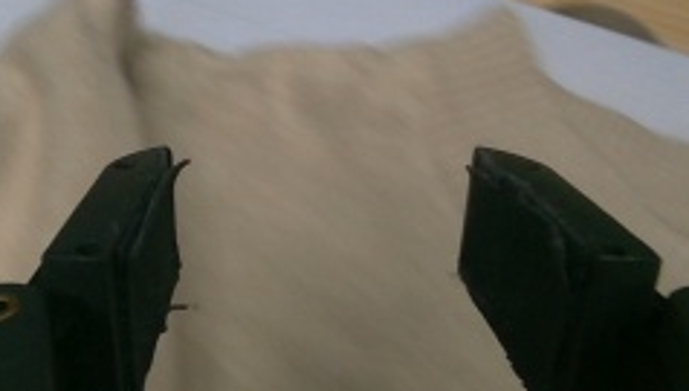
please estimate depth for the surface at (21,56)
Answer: approximately 156 mm
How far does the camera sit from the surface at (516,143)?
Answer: approximately 178 mm
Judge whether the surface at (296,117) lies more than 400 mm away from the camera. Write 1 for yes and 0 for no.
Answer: 0
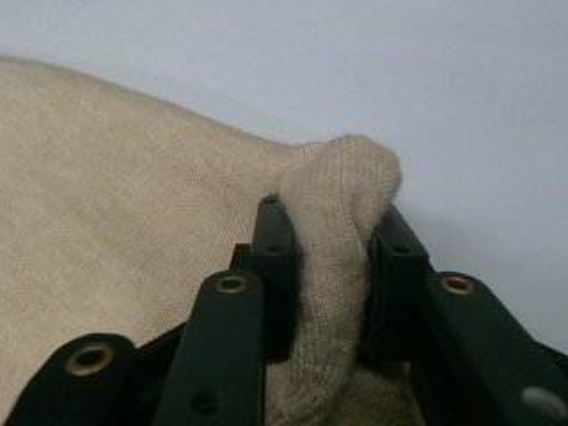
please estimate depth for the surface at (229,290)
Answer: approximately 70 mm
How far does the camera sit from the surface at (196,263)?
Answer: approximately 118 mm
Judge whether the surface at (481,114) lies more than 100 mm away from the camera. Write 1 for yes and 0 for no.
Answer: 1
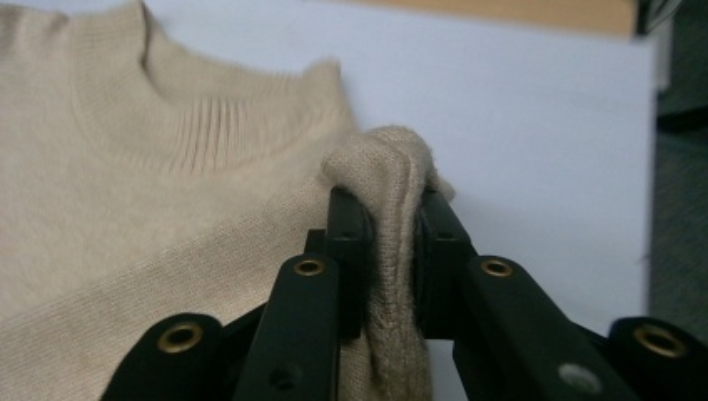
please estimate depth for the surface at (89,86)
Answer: approximately 201 mm
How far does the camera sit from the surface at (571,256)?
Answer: approximately 132 mm
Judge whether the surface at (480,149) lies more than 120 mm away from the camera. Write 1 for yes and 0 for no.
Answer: 1
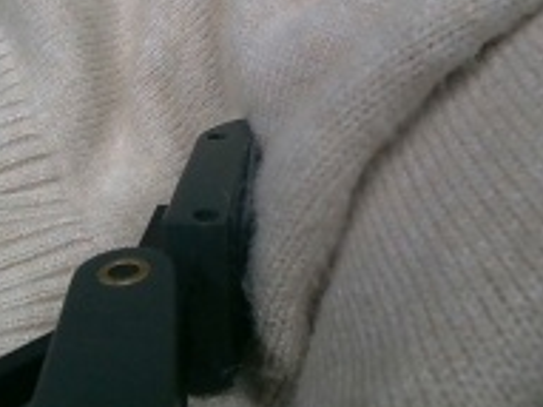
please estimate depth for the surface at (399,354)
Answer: approximately 69 mm
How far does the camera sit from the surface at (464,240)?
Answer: approximately 68 mm
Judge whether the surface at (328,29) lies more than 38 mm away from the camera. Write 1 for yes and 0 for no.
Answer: 1
